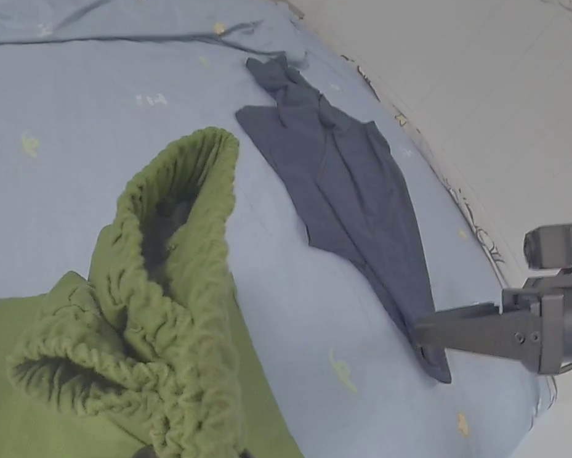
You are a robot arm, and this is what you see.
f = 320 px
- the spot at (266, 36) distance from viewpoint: 76.2cm
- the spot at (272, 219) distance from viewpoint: 41.7cm
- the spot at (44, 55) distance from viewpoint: 42.2cm
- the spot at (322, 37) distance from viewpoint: 118.1cm
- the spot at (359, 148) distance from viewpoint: 65.1cm
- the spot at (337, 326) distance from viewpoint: 36.3cm
